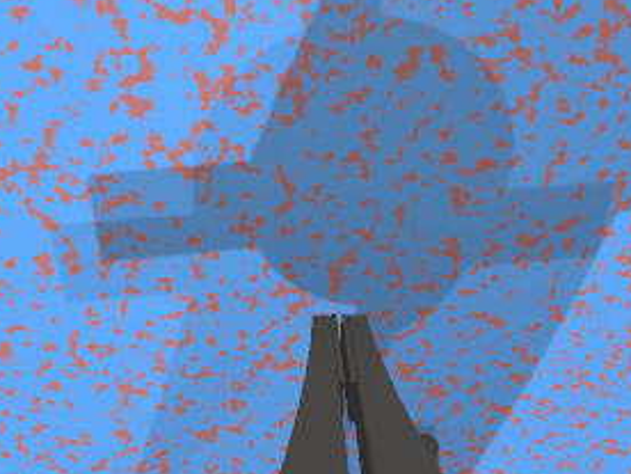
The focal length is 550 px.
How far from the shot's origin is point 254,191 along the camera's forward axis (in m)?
0.119

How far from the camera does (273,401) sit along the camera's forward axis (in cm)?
15.6

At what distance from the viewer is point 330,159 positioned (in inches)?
4.63

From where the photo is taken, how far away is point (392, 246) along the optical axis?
5.23 inches

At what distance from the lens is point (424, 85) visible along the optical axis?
0.111m

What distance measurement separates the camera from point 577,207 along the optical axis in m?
0.134
